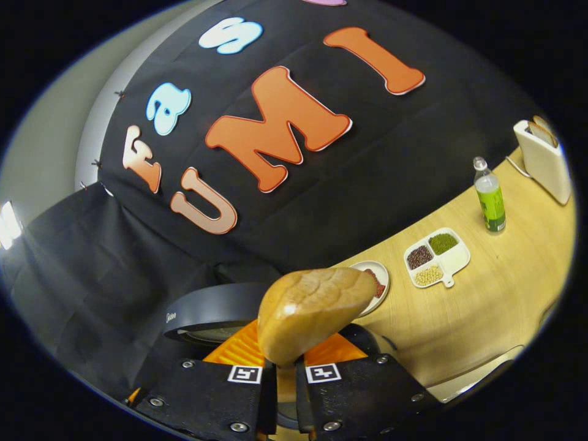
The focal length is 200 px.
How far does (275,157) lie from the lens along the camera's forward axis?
527 millimetres

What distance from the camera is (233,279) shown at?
742 millimetres

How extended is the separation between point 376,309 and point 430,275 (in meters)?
0.164

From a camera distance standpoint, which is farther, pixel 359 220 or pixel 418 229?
pixel 359 220

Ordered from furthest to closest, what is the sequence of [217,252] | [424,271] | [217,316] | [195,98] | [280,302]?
1. [217,252]
2. [195,98]
3. [424,271]
4. [217,316]
5. [280,302]

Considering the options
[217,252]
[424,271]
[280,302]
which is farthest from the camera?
[217,252]

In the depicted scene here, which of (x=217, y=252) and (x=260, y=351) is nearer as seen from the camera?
(x=260, y=351)

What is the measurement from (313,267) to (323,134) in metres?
0.564

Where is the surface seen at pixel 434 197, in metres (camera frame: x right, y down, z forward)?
(0.441, -0.083, 0.489)

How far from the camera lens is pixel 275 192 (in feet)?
1.974

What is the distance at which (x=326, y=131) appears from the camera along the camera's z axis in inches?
18.03

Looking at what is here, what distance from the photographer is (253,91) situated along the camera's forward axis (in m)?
0.415

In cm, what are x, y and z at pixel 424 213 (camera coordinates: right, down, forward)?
(42.3, -2.8, 52.9)

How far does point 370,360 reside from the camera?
0.215 feet

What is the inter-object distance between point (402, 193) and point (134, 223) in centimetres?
115.3

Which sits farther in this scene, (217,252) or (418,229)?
(217,252)

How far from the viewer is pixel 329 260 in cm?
72.6

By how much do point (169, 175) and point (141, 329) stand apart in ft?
3.014

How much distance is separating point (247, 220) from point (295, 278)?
63.0 centimetres

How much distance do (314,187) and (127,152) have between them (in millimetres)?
857

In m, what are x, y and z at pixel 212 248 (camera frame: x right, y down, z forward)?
(-0.367, 0.146, 0.819)

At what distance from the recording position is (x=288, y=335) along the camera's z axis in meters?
0.068

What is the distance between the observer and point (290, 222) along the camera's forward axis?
65.8 centimetres
